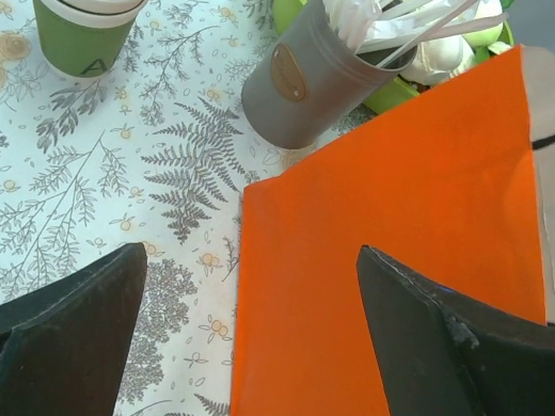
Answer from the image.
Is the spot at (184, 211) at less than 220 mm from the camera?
No
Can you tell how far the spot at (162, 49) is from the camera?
Looks like 430 mm.
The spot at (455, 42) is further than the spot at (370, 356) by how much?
I'd say 194 mm.
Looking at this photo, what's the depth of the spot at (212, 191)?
Its depth is about 411 mm.
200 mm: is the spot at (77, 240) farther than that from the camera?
Yes
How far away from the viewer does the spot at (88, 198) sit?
The spot at (88, 198) sits about 351 mm away.
